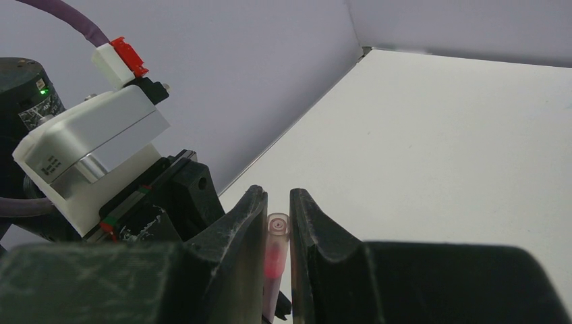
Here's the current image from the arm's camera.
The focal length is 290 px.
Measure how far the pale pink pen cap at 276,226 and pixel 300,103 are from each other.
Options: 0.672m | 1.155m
0.672m
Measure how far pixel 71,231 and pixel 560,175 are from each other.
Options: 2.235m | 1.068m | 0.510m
0.510m
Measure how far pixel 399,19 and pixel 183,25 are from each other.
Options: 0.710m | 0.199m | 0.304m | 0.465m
0.465m
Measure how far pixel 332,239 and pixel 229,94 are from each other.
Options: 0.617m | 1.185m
0.617m
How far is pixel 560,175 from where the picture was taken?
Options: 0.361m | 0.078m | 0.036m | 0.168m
0.361m
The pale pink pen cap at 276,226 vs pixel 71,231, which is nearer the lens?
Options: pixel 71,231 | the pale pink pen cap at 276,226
the pale pink pen cap at 276,226
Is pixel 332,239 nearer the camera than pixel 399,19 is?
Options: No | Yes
Yes
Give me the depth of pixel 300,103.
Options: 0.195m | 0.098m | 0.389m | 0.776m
0.776m
